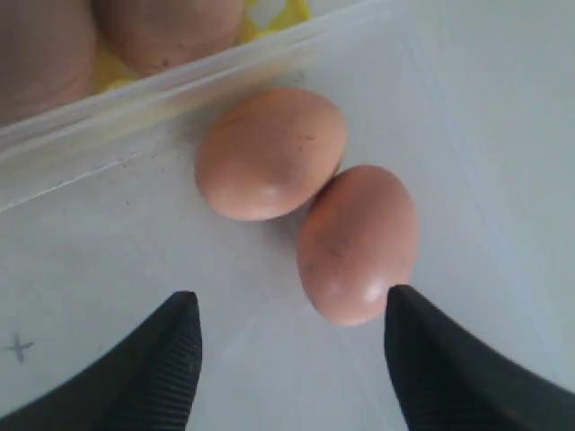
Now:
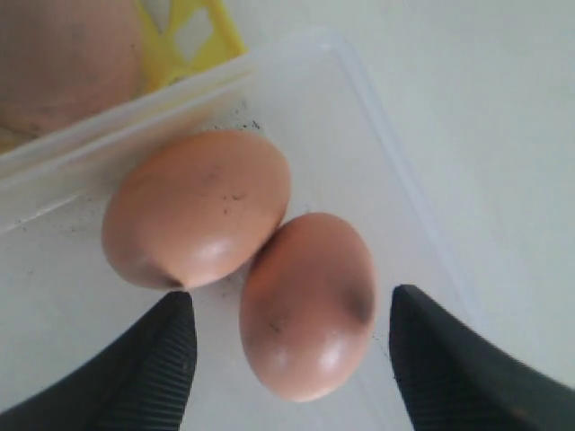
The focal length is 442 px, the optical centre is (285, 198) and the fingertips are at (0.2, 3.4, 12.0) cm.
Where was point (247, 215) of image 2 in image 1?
[317, 154]
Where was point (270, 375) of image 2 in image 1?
[324, 299]
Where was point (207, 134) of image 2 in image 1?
[278, 90]
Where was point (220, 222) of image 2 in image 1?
[296, 157]
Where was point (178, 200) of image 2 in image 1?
[263, 137]
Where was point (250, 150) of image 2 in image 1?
[317, 103]
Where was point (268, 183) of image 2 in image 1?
[332, 131]
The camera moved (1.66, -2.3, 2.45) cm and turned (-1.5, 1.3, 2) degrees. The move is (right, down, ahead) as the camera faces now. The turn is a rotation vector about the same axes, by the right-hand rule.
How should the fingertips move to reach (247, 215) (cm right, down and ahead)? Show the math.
Same point in image 1: (317, 154)
Lens distortion: small
With the camera's turn undone = (317, 154) rotated by (1.5, -1.3, -2) degrees = (305, 141)
Parallax in y = 141 − 215 = -74 px
Pixels from centre = 141 − 198 = -57 px
Depth = (focal length × move down − pixels from centre × move ahead) ÷ parallax = (442 × (-2.3) − (-57) × 2.45) ÷ (-74) = (-1016.6 − (-139.65)) ÷ (-74) = -876.95 ÷ (-74) = 11.9 cm
Right of the camera = (x − centre x) × depth ÷ focal length = (247 − 285) × 11.9 ÷ 442 = -1.0 cm
Down from the camera = (y − centre y) × depth ÷ focal length = (215 − 198) × 11.9 ÷ 442 = 0.5 cm
Offset = (right, down, depth) − fingertips = (-1.0, 0.5, 11.9) − (0.2, 3.4, 12.0) = (-1.2, -2.9, -0.1) cm
Between the fingers? no
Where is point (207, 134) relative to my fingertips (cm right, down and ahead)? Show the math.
Same point in image 1: (278, 90)
Lens distortion: small
With the camera's turn undone = (278, 90) rotated by (1.5, -1.3, -2) degrees = (264, 78)
Parallax in x = 264 − 207 = 57 px
Pixels from centre = 264 − 285 = -21 px
Depth = (focal length × move right − pixels from centre × move ahead) ÷ parallax = (442 × 1.66 − (-21) × 2.45) ÷ 57 = (733.72 − (-51.45)) ÷ 57 = 785.17 ÷ 57 = 13.8 cm
Right of the camera = (x − centre x) × depth ÷ focal length = (207 − 285) × 13.8 ÷ 442 = -2.4 cm
Down from the camera = (y − centre y) × depth ÷ focal length = (134 − 198) × 13.8 ÷ 442 = -2.0 cm
Offset = (right, down, depth) − fingertips = (-2.4, -2.0, 13.8) − (0.2, 3.4, 12.0) = (-2.6, -5.4, 1.8) cm
Between the fingers? no
